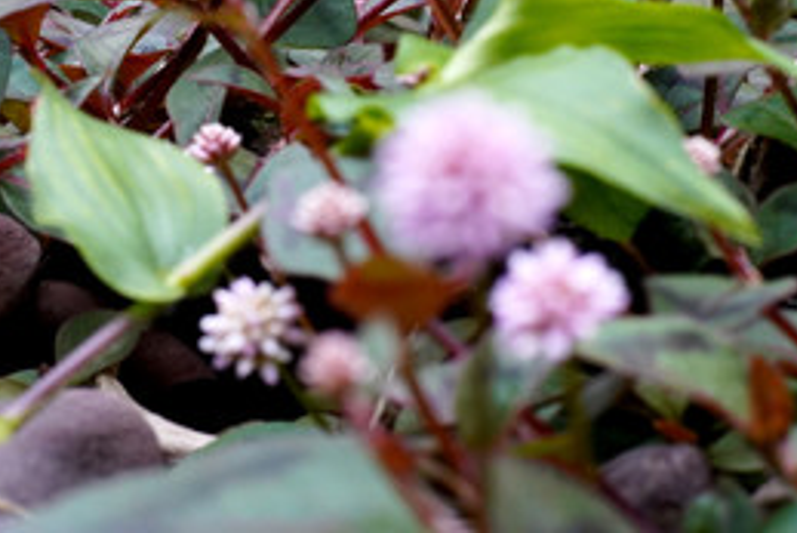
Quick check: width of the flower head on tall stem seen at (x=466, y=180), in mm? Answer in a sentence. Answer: To grasp the flower head on tall stem seen at (x=466, y=180), the gripper must open about 12 mm.
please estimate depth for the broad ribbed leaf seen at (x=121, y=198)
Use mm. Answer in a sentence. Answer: The distance from the camera to the broad ribbed leaf seen at (x=121, y=198) is 244 mm.
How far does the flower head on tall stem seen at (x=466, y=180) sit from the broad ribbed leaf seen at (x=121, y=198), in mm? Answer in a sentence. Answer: A straight line from the broad ribbed leaf seen at (x=121, y=198) to the flower head on tall stem seen at (x=466, y=180) would be 66 mm long.
